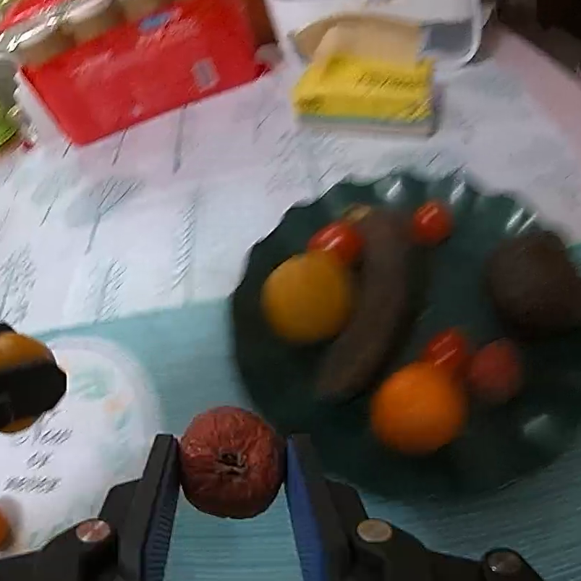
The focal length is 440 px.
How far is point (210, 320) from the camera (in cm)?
31.6
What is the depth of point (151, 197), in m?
0.428
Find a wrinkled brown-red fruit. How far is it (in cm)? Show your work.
Position in the image: (231, 461)
Edges: (232, 406), (232, 519)
Span in the image = 519 - 406 = 113 px
Real span ~ 3.0 cm
Depth = focal length * real span / span in the image = 440 * 3.0 / 113 = 11.7 cm
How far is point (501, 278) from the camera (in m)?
0.209
